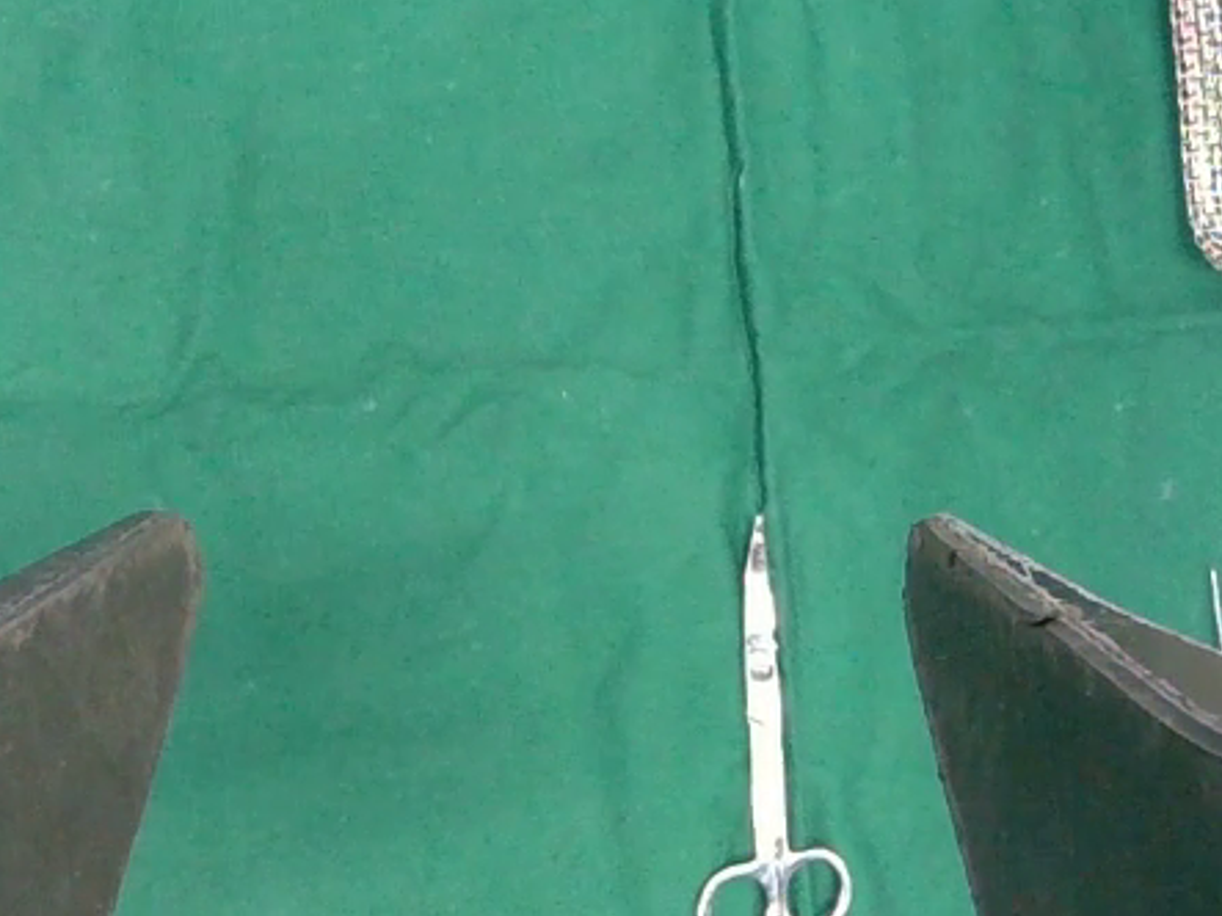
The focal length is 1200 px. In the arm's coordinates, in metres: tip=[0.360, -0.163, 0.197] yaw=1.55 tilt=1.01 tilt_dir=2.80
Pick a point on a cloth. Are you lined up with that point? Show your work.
Cloth: pixel (117, 122)
Spot straight below the gripper: (265, 492)
Error right in the picture ≈ -0.039 m
Error up in the picture ≈ 0.092 m
Picture right, in the arm's axes = (cos(yaw), sin(yaw)) = (cos(1.55), sin(1.55)) = (0.021, 1.000)
Picture up, in the arm's axes = (-sin(yaw), cos(yaw)) = (-1.000, 0.021)
Move = error right × picture right + error up × picture up = -0.039 × (0.021, 1.000) + 0.092 × (-1.000, 0.021) = (-0.093, -0.037) m
Target = tip + move = (0.360, -0.163) + (-0.093, -0.037) = (0.267, -0.200) m
Length of the move = √((-0.093)² + (-0.037)²) = 0.100 m
Lined up (within 0.02 m)? 0.100 ≥ 0.02, so no
